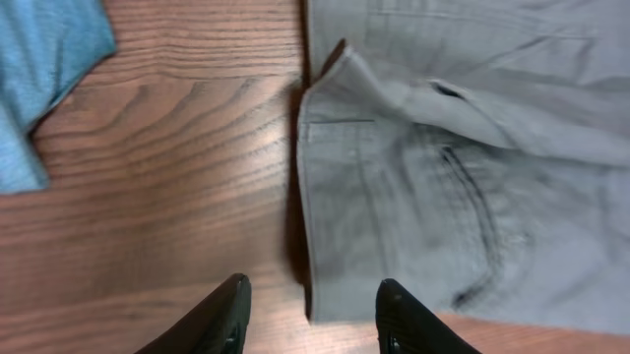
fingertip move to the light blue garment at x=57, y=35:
Left: 5 inches / up: 3 inches / forward: 4 inches.
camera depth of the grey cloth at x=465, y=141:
9 inches.
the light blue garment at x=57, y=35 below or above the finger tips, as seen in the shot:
Above.
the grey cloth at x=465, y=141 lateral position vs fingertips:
Right: 4 inches.
